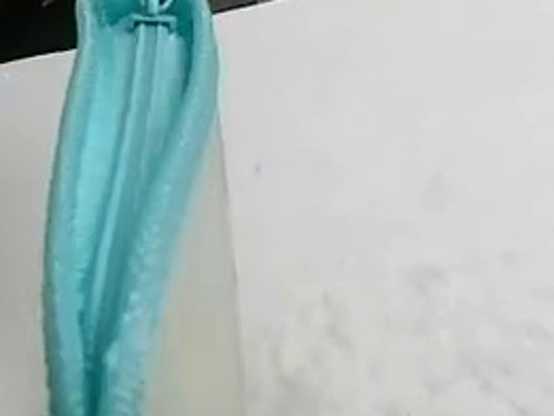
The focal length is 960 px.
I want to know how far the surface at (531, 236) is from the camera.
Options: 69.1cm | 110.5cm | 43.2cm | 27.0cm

43.2cm

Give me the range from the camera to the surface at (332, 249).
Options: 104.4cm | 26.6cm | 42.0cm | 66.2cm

42.0cm

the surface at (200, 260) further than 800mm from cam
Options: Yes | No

No

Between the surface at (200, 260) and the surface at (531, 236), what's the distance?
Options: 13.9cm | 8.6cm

13.9cm

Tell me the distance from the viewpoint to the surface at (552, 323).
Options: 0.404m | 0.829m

0.404m

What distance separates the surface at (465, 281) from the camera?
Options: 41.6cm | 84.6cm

41.6cm

